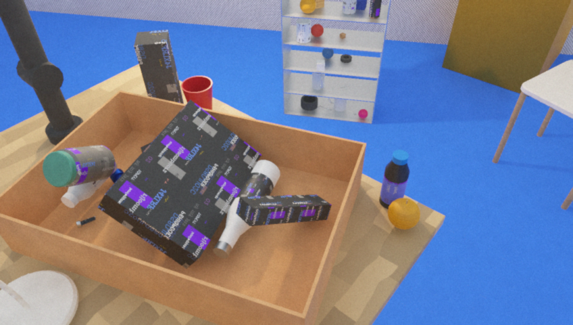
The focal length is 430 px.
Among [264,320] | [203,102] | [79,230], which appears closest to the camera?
[264,320]

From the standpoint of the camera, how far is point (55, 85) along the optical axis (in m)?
0.980

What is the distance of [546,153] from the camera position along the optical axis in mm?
2286

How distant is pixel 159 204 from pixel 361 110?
188.5 centimetres

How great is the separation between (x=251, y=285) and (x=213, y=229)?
4.86 inches

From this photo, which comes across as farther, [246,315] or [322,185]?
[322,185]

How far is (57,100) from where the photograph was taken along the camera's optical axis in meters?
1.012

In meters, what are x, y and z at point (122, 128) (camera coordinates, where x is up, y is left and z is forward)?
(0.085, 0.406, 1.070)

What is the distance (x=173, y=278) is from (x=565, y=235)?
73.40 inches

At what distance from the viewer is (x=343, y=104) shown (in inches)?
100.27

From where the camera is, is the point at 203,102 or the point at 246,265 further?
the point at 203,102

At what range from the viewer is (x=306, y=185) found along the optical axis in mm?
956

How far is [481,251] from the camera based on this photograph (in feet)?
6.035

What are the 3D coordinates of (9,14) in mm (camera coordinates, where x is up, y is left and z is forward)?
(295, 554, 862)

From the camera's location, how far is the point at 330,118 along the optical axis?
8.284ft

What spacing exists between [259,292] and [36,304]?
38.0 cm

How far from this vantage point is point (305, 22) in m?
2.189

